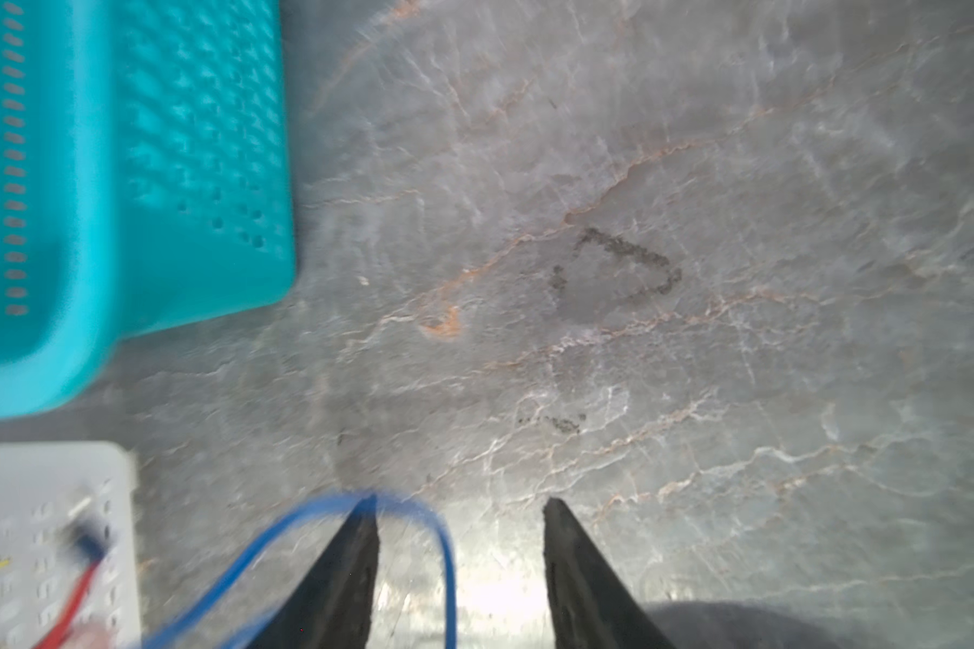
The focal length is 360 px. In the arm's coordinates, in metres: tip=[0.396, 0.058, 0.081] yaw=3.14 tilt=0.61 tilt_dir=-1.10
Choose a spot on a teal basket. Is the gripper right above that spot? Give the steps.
Teal basket: pixel (113, 204)
Going straight down, the gripper lands at: (503, 446)
Gap right in the image ≈ -0.070 m
Gap up in the image ≈ 0.074 m
Image right, in the arm's axes = (cos(yaw), sin(yaw)) = (cos(3.14), sin(3.14)) = (-1.000, 0.002)
Image up, in the arm's axes = (-sin(yaw), cos(yaw)) = (-0.002, -1.000)
Move = gap right · image right + gap up · image up = -0.070 · (-1.000, 0.002) + 0.074 · (-0.002, -1.000) = (0.070, -0.074) m
Target = tip + move = (0.396, 0.058) + (0.070, -0.074) = (0.466, -0.016) m
Distance to move = √(0.070² + (-0.074)²) = 0.102 m
Lined up (within 0.02 m)? 0.102 ≥ 0.02, so no
